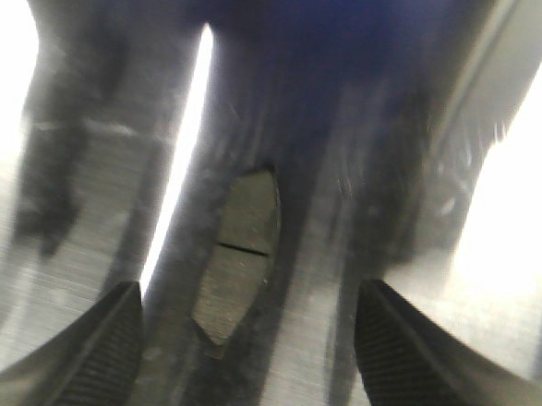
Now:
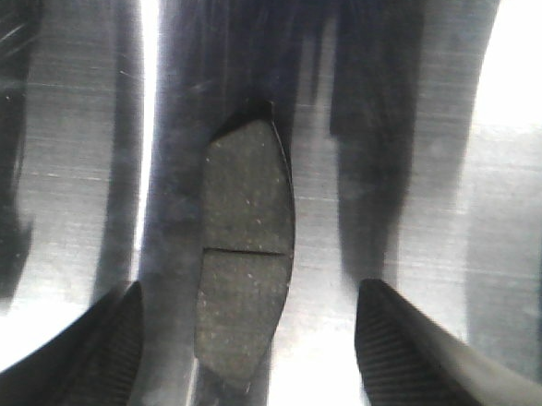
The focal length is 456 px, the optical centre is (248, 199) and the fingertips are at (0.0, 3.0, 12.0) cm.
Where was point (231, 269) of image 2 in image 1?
[230, 258]
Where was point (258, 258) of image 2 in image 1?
[250, 253]
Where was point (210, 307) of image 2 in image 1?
[210, 281]
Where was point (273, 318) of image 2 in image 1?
[252, 296]
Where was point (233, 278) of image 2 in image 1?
[230, 263]
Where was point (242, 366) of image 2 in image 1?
[224, 328]
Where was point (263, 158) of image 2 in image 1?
[265, 192]
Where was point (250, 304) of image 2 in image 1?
[237, 284]
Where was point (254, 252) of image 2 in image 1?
[248, 249]
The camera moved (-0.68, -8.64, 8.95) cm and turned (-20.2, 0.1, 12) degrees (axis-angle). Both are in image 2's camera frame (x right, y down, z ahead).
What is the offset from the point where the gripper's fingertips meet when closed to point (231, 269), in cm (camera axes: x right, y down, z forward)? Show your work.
Match in image 1: (230, 258)
Lens distortion: small
Without the rotation = (230, 258) rotated by (20.2, -0.1, -12) degrees = (225, 99)
Parallax in y = 99 - 269 = -170 px
Pixels from centre = 99 - 199 = -100 px
Depth = (focal length * move down - pixels from centre * move ahead) / parallax = (456 * (-8.64) - (-100) * 8.95) / (-170) = (-3939.84 - (-895)) / (-170) = -3044.84 / (-170) = 17.9 cm
Right of the camera = (x - centre x) * depth / focal length = (231 - 248) * 17.9 / 456 = -0.7 cm
Down from the camera = (y - centre y) * depth / focal length = (269 - 199) * 17.9 / 456 = 2.7 cm
From the fingertips = (right, down, depth) - fingertips = (-0.7, 2.7, 17.9) - (0.0, 3.0, 12.0) = (-0.7, -0.3, 5.9) cm
Would the fingertips close on that exact spot? no
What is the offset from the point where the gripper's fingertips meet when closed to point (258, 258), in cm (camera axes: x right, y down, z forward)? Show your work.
Match in image 1: (250, 253)
Lens distortion: small
Without the rotation = (250, 253) rotated by (20.2, -0.1, -12) degrees = (243, 90)
Parallax in y = 90 - 258 = -168 px
Pixels from centre = 90 - 199 = -109 px
Depth = (focal length * move down - pixels from centre * move ahead) / parallax = (456 * (-8.64) - (-109) * 8.95) / (-168) = (-3939.84 - (-975.55)) / (-168) = -2964.29 / (-168) = 17.6 cm
Right of the camera = (x - centre x) * depth / focal length = (258 - 248) * 17.6 / 456 = 0.4 cm
Down from the camera = (y - centre y) * depth / focal length = (258 - 199) * 17.6 / 456 = 2.3 cm
From the fingertips = (right, down, depth) - fingertips = (0.4, 2.3, 17.6) - (0.0, 3.0, 12.0) = (0.4, -0.7, 5.6) cm
Would the fingertips close on that exact spot? no
